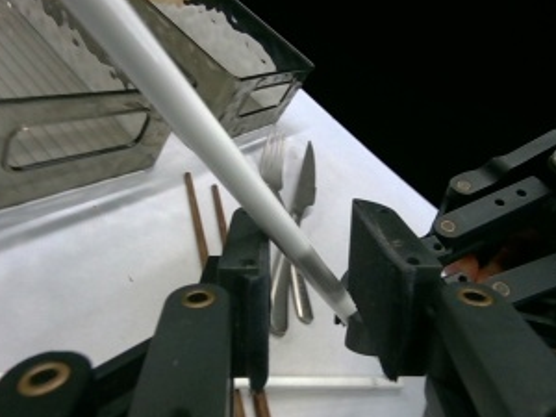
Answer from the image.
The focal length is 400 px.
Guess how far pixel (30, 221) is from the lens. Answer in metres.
0.221

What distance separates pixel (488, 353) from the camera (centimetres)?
5.7

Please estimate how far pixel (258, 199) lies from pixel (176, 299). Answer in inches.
1.0

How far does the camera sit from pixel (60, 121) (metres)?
0.195

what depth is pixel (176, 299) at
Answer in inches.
2.8

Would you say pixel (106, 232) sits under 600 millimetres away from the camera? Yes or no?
yes

